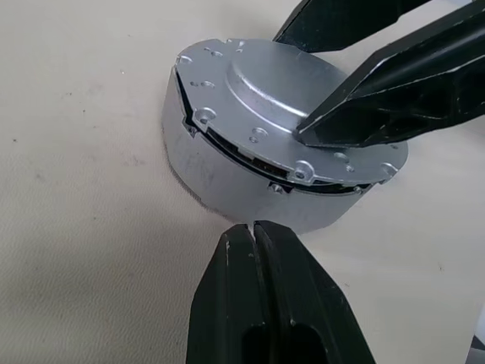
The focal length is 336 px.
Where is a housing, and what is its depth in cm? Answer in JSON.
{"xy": [223, 181], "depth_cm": 11.8}
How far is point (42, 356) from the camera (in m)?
0.091
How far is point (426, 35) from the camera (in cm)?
8.2
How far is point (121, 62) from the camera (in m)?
0.169
